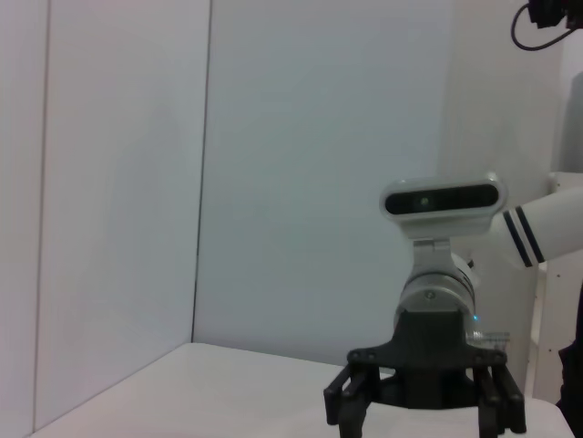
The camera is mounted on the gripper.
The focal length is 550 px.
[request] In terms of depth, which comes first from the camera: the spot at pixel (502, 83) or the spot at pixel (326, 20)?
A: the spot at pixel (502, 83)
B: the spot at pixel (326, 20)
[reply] B
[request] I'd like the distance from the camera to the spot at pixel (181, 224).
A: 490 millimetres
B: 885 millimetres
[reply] B
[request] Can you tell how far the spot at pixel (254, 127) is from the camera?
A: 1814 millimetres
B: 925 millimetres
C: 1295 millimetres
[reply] B
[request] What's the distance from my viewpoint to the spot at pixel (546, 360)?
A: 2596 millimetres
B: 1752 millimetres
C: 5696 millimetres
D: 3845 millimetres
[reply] B
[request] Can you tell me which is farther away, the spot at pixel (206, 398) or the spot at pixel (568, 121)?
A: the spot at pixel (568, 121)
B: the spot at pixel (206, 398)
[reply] A
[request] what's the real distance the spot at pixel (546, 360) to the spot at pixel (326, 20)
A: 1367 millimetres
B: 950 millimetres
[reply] A
